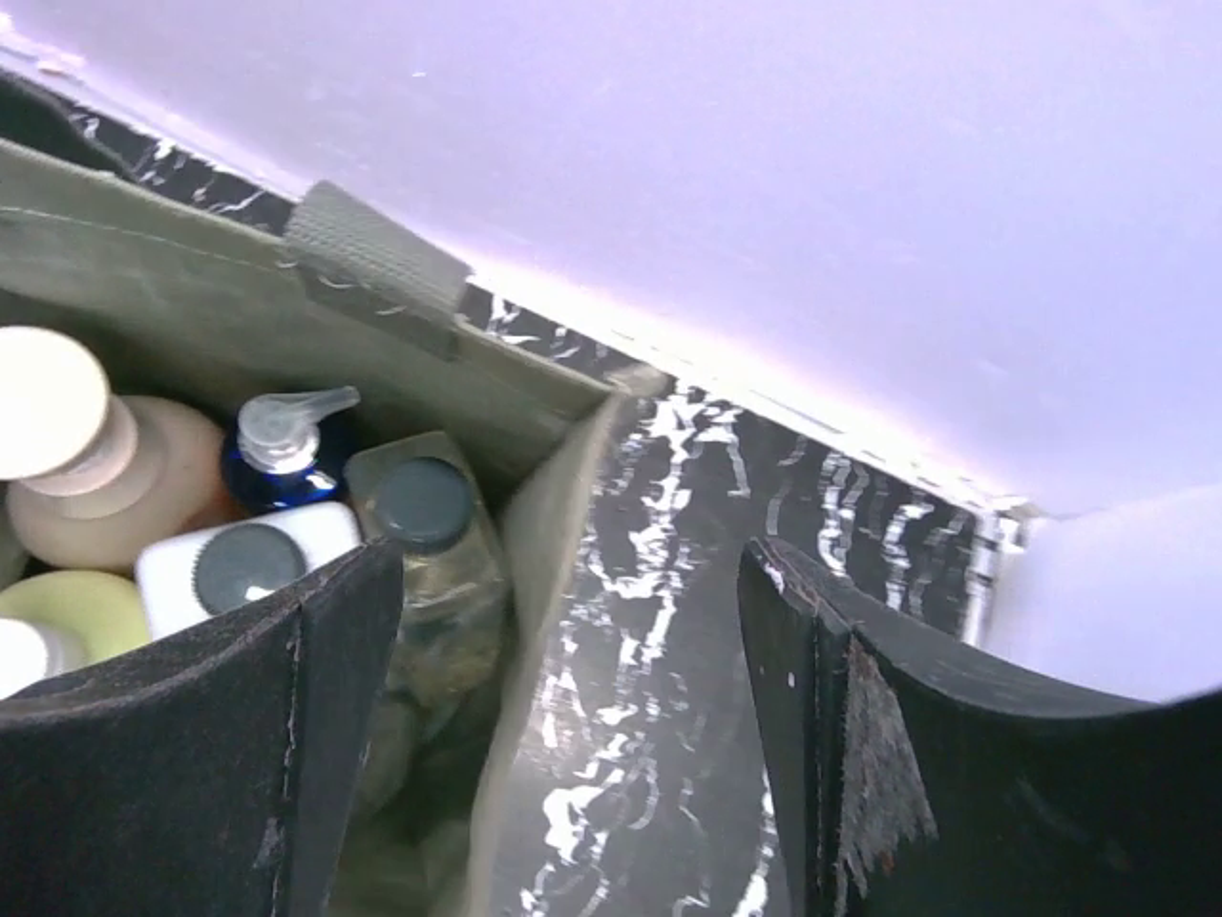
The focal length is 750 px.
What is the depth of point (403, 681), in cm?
29.1
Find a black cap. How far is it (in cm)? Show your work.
Pixel: (424, 522)
Edge pixels: (377, 506), (476, 506)
Apparent size = 476 - 377 = 99 px
Real size: about 3.6 cm
Depth = focal length * real size / apparent size = 750 * 3.6 / 99 = 27.3 cm
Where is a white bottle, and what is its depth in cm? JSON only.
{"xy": [245, 566], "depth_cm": 25.1}
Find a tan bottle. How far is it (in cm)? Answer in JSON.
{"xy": [121, 484], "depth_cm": 26.9}
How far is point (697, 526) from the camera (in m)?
0.50
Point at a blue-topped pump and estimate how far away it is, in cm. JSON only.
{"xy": [289, 453], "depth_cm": 27.8}
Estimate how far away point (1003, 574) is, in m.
0.59
